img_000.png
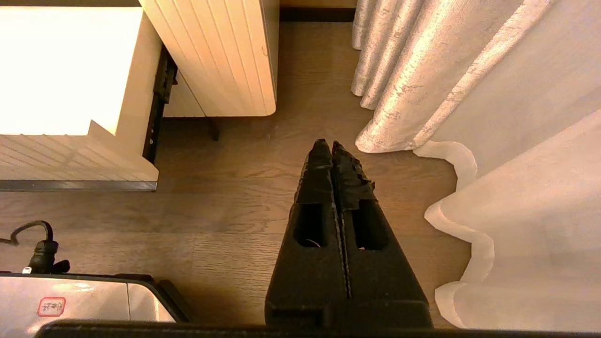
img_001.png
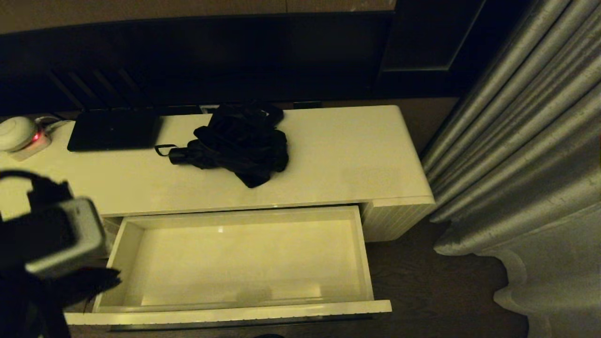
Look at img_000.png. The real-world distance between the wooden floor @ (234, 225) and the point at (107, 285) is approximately 8.7 inches.
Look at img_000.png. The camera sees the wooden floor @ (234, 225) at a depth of 22.8 inches.
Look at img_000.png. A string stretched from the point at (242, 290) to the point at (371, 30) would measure 19.8 inches.
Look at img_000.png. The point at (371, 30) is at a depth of 20.0 inches.
